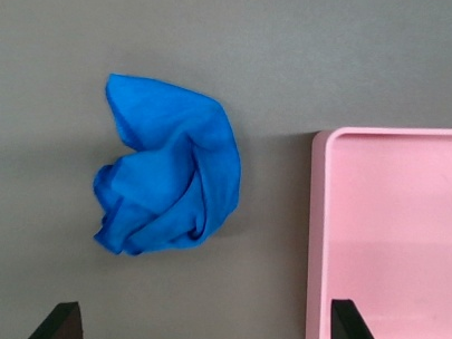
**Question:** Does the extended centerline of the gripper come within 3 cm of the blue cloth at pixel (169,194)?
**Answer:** no

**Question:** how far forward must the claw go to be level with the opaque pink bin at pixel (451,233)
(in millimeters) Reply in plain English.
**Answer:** In the gripper's forward direction, the gap from the tips to the opaque pink bin at pixel (451,233) measures 233 mm.

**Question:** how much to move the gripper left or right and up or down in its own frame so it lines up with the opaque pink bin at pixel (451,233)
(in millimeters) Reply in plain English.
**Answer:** The sideways and vertical offset from the gripper's axis to the opaque pink bin at pixel (451,233) is 216 mm right and 44 mm down.

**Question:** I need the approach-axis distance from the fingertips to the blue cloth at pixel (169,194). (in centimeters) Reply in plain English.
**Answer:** Along where the gripper points, the separation between its tips and the blue cloth at pixel (169,194) is 20.2 cm.

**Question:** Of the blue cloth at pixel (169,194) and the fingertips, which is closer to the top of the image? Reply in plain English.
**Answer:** The blue cloth at pixel (169,194) is closer to the top edge than the fingertips.

